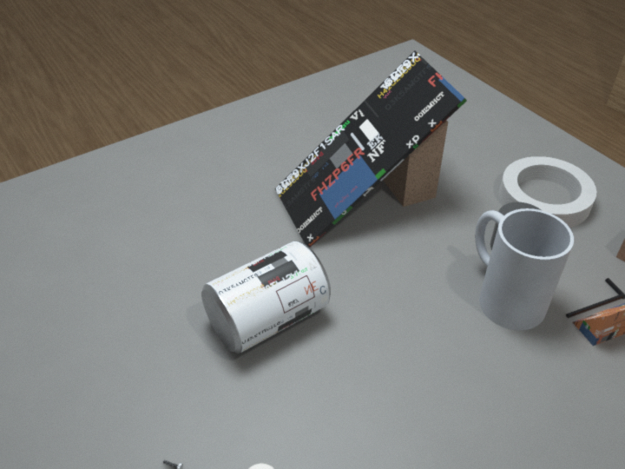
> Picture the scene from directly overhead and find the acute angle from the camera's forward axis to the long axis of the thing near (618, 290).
roughly 69°
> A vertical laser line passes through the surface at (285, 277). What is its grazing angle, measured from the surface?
roughly 64°
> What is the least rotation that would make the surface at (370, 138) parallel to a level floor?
roughly 40°
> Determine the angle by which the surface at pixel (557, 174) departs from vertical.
roughly 0°
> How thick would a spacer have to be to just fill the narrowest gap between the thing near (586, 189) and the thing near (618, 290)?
roughly 8.5cm
